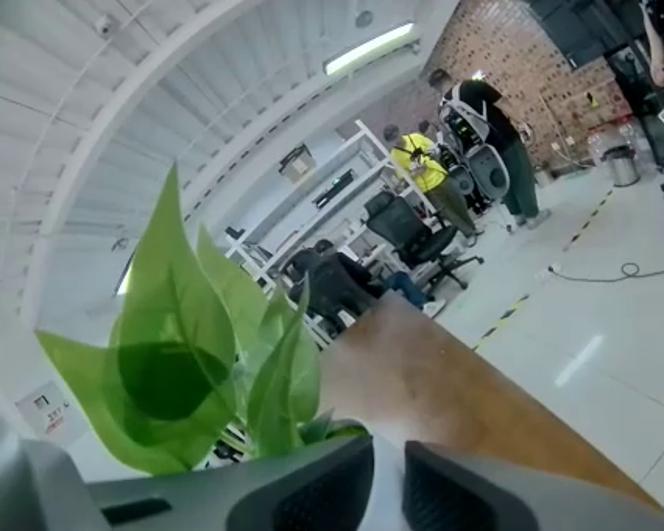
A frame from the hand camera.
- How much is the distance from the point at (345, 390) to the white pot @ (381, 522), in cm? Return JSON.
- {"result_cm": 28}
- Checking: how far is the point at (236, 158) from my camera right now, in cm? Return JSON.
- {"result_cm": 305}
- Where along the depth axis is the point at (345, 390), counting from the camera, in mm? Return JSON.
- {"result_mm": 404}
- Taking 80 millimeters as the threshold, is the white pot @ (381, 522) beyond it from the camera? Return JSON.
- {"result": true}
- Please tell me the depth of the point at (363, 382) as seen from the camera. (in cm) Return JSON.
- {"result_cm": 38}
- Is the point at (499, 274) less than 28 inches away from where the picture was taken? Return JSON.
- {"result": false}
